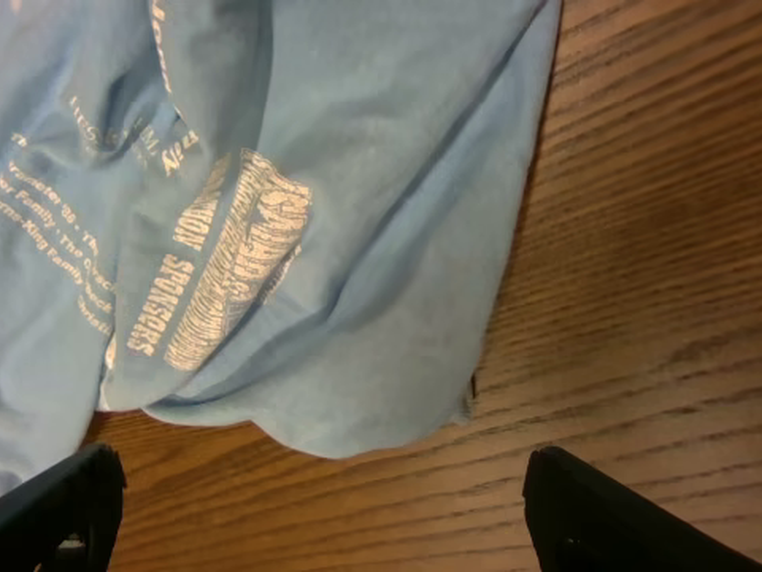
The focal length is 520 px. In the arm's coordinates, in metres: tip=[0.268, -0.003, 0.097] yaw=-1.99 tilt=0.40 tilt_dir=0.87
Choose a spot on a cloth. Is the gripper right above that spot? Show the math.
Cloth: pixel (170, 199)
Going straight down, the gripper lands at: (422, 312)
Offset right in the picture ≈ -0.098 m
Offset up in the picture ≈ 0.032 m
Picture right, in the arm's axes = (cos(yaw), sin(yaw)) = (cos(-1.99), sin(-1.99)) = (-0.407, -0.913)
Picture up, in the arm's axes = (-sin(yaw), cos(yaw)) = (0.913, -0.407)
Move = offset right × picture right + offset up × picture up = -0.098 × (-0.407, -0.913) + 0.032 × (0.913, -0.407) = (0.069, 0.076) m
Goal = tip + move = (0.268, -0.003) + (0.069, 0.076) = (0.337, 0.073) m
Distance to move = √(0.069² + 0.076²) = 0.103 m
Lined up (within 0.02 m)? 0.103 ≥ 0.02, so no
